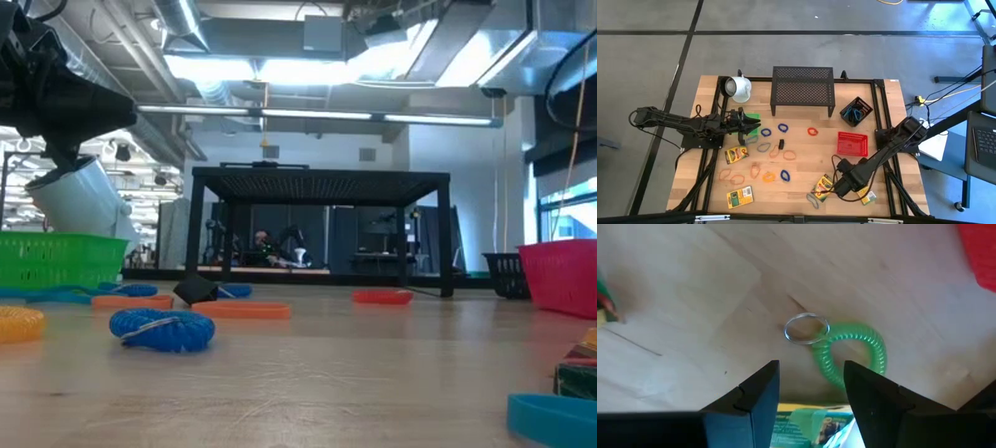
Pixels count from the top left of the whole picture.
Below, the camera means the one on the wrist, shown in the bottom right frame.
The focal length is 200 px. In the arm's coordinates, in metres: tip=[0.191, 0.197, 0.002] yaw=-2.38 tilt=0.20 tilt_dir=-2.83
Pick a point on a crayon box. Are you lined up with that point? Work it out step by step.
Crayon box: at (812, 424)
Going straight down, the gripper lands at: (807, 353)
Offset right in the picture ≈ 0.002 m
Offset up in the picture ≈ -0.046 m
Picture right, in the arm's axes = (cos(yaw), sin(yaw)) = (cos(-2.38), sin(-2.38)) = (-0.724, -0.690)
Picture up, in the arm's axes = (-sin(yaw), cos(yaw)) = (0.690, -0.724)
Move = offset right * picture right + offset up * picture up = 0.002 * (-0.724, -0.690) + (-0.046) * (0.690, -0.724) = (-0.033, 0.032) m
Goal = tip + move = (0.191, 0.197) + (-0.033, 0.032) = (0.158, 0.229) m
Distance to move = sqrt((-0.033)^2 + 0.032^2) = 0.046 m
Lined up (within 0.02 m)? 0.046 >= 0.02, so no
